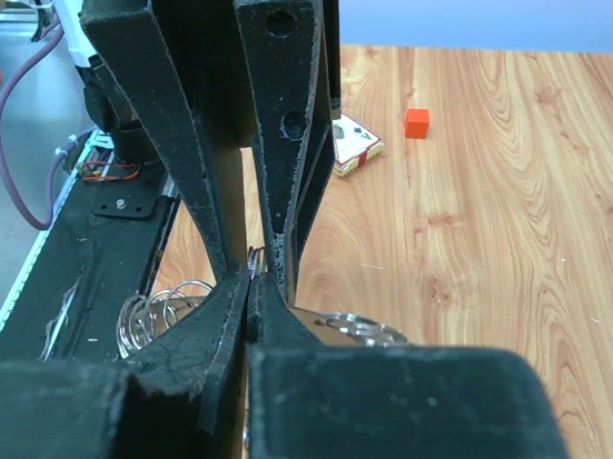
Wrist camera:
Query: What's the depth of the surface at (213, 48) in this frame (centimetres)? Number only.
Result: 14.7
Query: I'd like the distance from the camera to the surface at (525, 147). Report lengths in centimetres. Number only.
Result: 58.1
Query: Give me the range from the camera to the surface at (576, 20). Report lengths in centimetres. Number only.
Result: 71.2
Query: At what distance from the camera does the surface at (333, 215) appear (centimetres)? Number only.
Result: 51.6
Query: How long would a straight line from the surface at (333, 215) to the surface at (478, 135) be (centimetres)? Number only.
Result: 22.0
